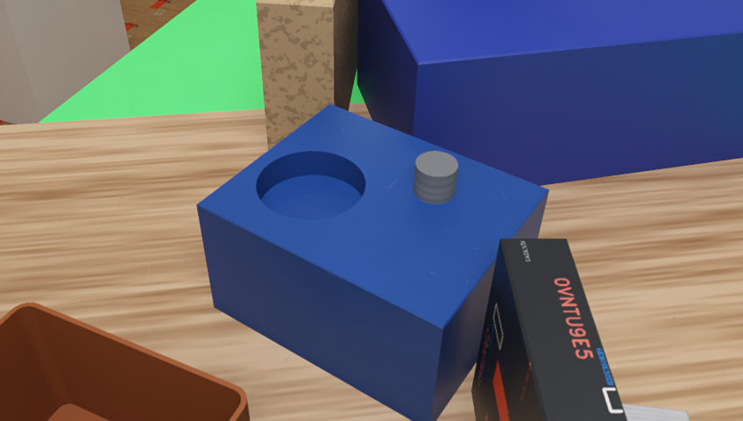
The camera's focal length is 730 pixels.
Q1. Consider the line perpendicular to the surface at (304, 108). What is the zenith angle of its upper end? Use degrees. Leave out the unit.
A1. 90

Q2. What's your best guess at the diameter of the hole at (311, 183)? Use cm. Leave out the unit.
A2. 4

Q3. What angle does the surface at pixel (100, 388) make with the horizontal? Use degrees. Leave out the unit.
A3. 90

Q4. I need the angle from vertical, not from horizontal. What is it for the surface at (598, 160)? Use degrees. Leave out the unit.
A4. 0

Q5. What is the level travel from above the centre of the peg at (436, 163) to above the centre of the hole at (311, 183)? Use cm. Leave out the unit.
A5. 4

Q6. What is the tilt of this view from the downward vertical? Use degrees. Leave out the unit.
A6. 49

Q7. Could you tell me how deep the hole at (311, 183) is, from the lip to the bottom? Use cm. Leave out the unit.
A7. 1

